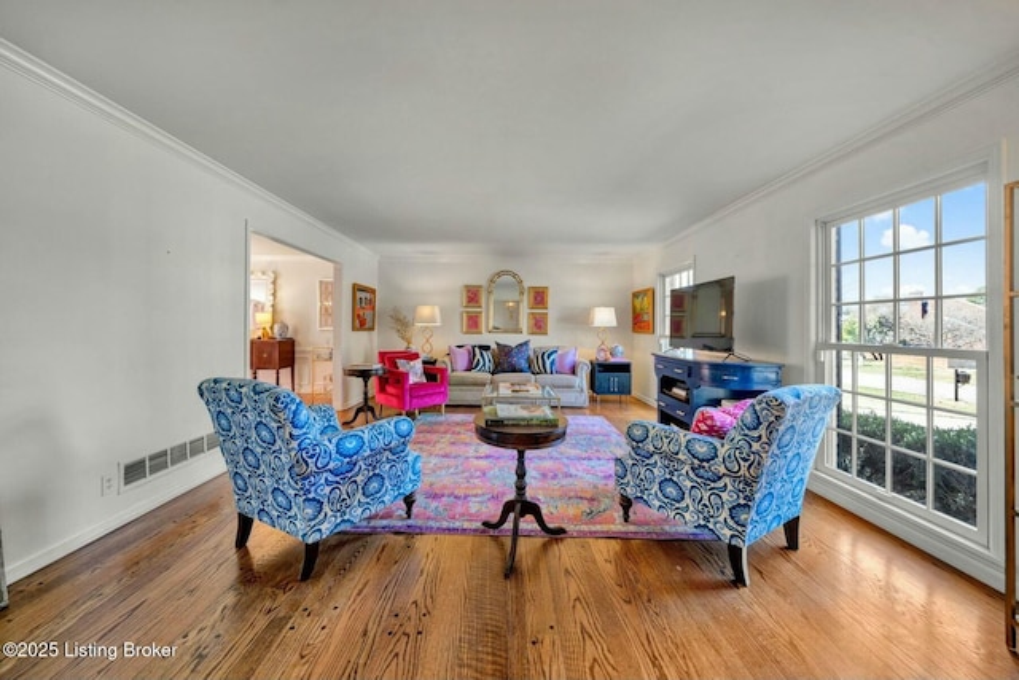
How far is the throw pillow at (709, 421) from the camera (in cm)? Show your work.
Edge pixels: (691, 423), (734, 423)
Actual span: about 23.6 cm
Span in pixels = 734 - 691 = 43 px
Focal length: about 370 px
Depth = focal length * actual span / span in pixels = 370 * 23.6 / 43 = 203.1 cm
